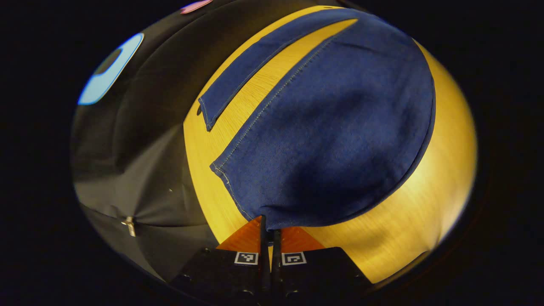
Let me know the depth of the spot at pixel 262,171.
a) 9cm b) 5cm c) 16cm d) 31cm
c)
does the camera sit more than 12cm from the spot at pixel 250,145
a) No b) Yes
b)
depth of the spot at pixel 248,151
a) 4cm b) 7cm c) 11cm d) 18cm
d)
